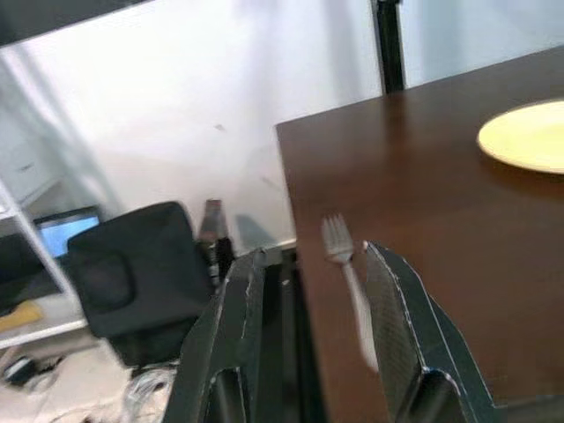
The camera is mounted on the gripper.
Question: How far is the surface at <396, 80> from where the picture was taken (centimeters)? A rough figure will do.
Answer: About 91 centimeters

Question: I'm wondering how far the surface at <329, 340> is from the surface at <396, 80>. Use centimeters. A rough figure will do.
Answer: About 82 centimeters

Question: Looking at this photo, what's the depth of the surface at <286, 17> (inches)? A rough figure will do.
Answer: About 40 inches

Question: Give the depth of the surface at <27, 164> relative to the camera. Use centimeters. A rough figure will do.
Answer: About 106 centimeters

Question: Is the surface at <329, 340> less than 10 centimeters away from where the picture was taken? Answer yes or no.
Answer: No

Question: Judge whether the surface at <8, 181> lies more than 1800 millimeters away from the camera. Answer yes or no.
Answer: No

